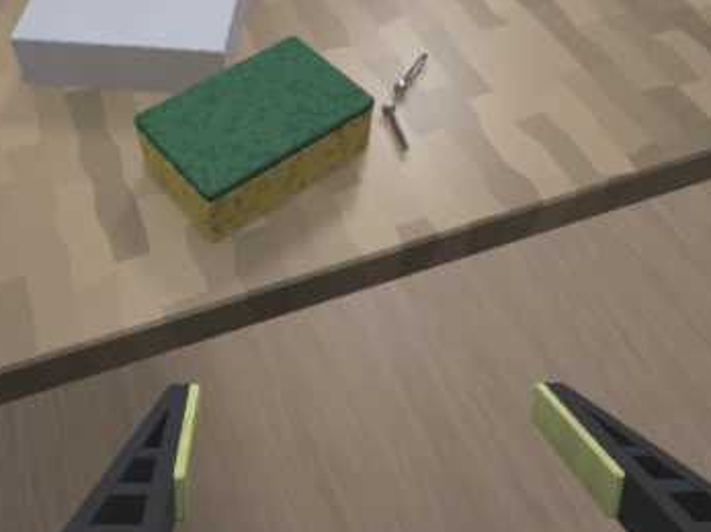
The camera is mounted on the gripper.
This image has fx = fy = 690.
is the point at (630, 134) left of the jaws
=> No.
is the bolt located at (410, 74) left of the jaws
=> No.
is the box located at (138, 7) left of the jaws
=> Yes.
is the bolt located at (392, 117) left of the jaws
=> No.
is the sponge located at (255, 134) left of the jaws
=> Yes.
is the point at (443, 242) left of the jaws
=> No.
